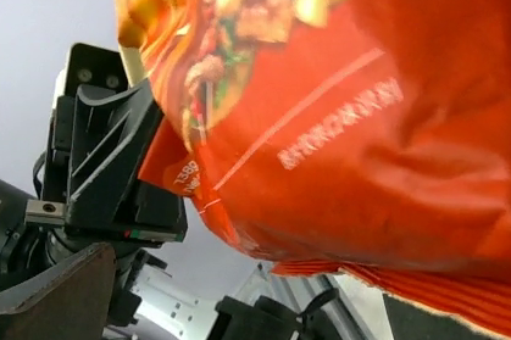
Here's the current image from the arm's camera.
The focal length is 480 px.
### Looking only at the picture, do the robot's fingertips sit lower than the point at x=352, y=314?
no

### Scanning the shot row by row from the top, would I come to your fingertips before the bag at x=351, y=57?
no

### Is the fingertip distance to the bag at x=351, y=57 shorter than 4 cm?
no

